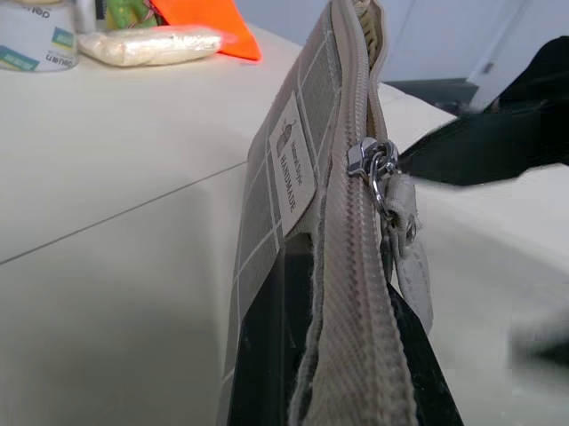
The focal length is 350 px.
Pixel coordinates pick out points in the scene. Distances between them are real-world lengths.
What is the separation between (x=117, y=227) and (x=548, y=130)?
21.0 cm

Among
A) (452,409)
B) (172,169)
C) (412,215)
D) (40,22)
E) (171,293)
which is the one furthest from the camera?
(40,22)

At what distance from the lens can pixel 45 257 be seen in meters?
0.18

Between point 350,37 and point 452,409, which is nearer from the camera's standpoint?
point 452,409

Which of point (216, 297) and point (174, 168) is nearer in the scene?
point (216, 297)

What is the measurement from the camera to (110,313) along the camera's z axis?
0.16 metres

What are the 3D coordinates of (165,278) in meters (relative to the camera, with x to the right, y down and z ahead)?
(-0.062, 0.033, 0.183)

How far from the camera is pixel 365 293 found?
0.06 meters

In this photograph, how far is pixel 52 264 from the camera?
17.4 cm

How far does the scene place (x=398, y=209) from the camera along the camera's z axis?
0.07 m

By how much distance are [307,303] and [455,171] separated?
3.74 inches

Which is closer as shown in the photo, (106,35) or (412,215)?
(412,215)

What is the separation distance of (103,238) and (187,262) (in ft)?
0.16

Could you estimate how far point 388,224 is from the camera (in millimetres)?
77

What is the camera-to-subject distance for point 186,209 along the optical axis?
0.23 meters

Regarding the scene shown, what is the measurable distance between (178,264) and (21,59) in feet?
0.95

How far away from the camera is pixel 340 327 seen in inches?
2.39

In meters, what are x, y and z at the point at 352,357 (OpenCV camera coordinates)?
(0.011, 0.023, 0.058)

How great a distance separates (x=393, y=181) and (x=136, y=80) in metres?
0.38

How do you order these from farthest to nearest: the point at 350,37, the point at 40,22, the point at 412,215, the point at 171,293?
the point at 40,22 → the point at 171,293 → the point at 350,37 → the point at 412,215

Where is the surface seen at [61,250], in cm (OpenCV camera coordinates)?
(-11.6, 1.8, 18.2)

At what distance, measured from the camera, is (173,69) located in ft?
1.41

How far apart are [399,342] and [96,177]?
0.23 meters
